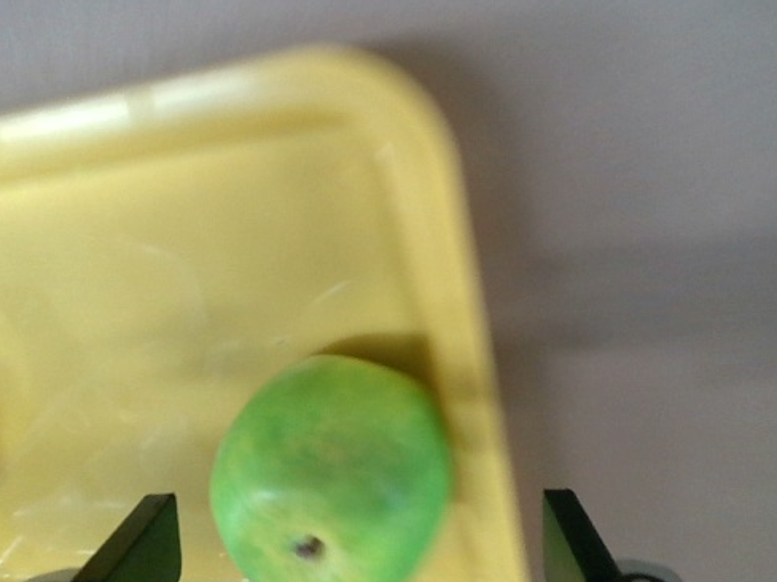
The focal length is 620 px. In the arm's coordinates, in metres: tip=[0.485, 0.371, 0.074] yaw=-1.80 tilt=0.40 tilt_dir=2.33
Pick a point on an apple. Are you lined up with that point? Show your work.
Apple: at (331, 485)
Spot straight below the gripper: (383, 441)
Error right in the picture ≈ -0.011 m
Error up in the picture ≈ -0.005 m
Picture right, in the arm's axes = (cos(yaw), sin(yaw)) = (cos(-1.80), sin(-1.80)) = (-0.227, -0.974)
Picture up, in the arm's axes = (-sin(yaw), cos(yaw)) = (0.974, -0.227)
Move = error right · picture right + error up · picture up = -0.011 · (-0.227, -0.974) + (-0.005) · (0.974, -0.227) = (-0.002, 0.012) m
New position = tip + move = (0.485, 0.371) + (-0.002, 0.012) = (0.483, 0.383) m
Length of the move = √((-0.002)² + 0.012²) = 0.012 m
Lined up (within 0.02 m)? 0.012 < 0.02, so yes
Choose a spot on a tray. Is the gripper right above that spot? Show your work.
Tray: at (128, 261)
Spot straight below the gripper: (383, 441)
Error right in the picture ≈ -0.108 m
Error up in the picture ≈ 0.032 m
Picture right, in the arm's axes = (cos(yaw), sin(yaw)) = (cos(-1.80), sin(-1.80)) = (-0.227, -0.974)
Picture up, in the arm's axes = (-sin(yaw), cos(yaw)) = (0.974, -0.227)
Move = error right · picture right + error up · picture up = -0.108 · (-0.227, -0.974) + 0.032 · (0.974, -0.227) = (0.056, 0.098) m
New position = tip + move = (0.485, 0.371) + (0.056, 0.098) = (0.541, 0.469) m
Length of the move = √(0.056² + 0.098²) = 0.113 m
Lined up (within 0.02 m)? 0.113 ≥ 0.02, so no
